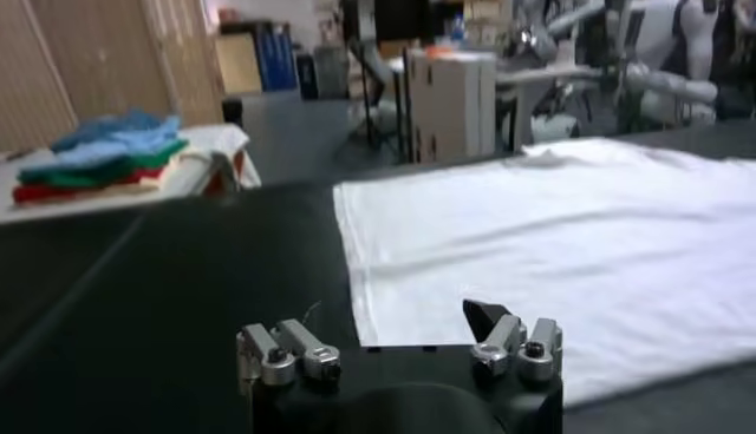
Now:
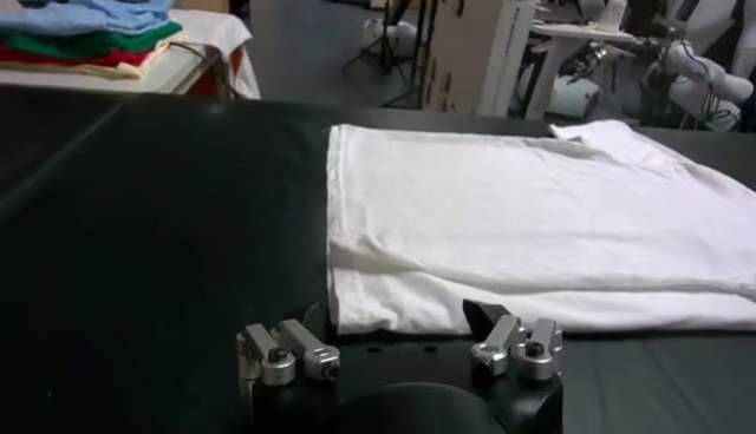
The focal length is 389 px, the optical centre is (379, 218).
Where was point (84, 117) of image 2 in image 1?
[117, 228]
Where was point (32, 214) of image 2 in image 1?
[84, 311]
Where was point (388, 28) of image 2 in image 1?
[370, 110]
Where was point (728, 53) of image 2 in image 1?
[681, 63]
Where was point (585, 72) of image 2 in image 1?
[558, 109]
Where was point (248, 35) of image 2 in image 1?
[246, 139]
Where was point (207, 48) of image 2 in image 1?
[213, 155]
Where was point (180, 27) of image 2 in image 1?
[187, 141]
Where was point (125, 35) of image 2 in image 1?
[143, 156]
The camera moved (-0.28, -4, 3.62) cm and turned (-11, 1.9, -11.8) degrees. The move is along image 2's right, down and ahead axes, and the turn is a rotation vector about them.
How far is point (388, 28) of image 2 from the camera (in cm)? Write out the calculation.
In image 1: (370, 110)
Lens distortion: small
Without the rotation = (370, 110) rotated by (11, -1.9, 11.8) degrees = (388, 23)
Parallax in y = 23 - 28 = -5 px, too small to triangulate
Depth ≈ 325.5 cm
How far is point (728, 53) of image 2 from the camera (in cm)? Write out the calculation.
In image 1: (681, 63)
Lens distortion: small
Without the rotation = (681, 63) rotated by (11, -1.9, 11.8) degrees = (719, 45)
Parallax in x = 719 - 728 = -9 px, too small to triangulate
Depth ≈ 164.2 cm
